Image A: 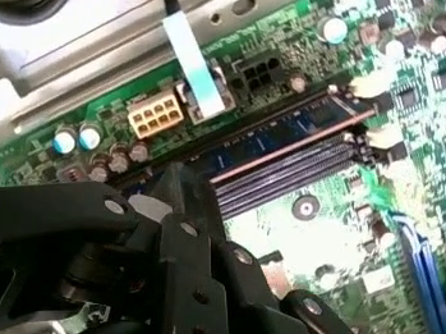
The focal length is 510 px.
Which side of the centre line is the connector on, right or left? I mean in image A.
Left.
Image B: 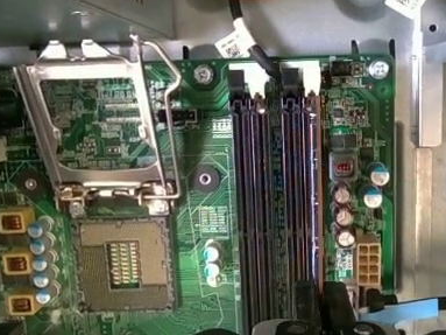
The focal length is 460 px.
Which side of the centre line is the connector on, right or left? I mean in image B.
Right.
